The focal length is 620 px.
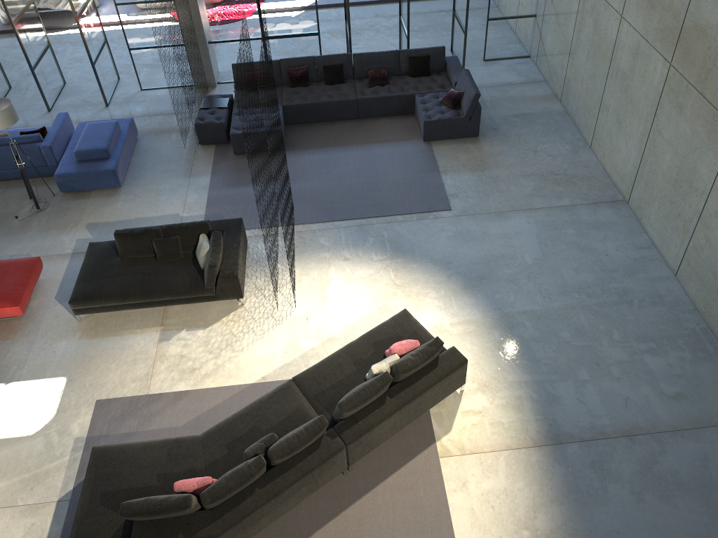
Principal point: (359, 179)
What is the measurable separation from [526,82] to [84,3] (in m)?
8.23

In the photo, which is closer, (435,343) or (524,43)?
(435,343)

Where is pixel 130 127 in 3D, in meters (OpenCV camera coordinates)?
(-3.87, -0.88, 10.43)

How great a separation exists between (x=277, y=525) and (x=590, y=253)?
5.08 metres

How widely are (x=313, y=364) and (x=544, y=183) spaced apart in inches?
180

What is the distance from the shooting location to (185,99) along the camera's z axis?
1077cm

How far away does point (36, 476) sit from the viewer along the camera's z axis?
6.18 m

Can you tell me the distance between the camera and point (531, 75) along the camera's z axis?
11.9 m

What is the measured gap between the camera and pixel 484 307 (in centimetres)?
758

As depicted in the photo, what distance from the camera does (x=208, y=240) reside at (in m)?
7.79

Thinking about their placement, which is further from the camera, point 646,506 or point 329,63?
point 329,63

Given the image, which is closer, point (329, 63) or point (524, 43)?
point (329, 63)

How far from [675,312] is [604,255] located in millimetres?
1109

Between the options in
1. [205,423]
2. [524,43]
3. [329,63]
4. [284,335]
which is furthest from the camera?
[524,43]

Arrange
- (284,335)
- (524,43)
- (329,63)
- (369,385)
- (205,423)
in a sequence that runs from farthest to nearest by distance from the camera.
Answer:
(524,43) > (329,63) > (284,335) > (205,423) > (369,385)

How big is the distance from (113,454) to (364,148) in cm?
593

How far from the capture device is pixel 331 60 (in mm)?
11058

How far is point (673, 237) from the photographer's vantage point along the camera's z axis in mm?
7784

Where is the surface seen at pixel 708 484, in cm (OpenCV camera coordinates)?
(331, 290, 583)

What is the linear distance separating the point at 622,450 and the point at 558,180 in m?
4.27

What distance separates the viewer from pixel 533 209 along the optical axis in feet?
29.3

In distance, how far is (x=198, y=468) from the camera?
226 inches

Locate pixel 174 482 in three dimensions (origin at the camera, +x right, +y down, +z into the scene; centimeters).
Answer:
(-169, 278, 564)
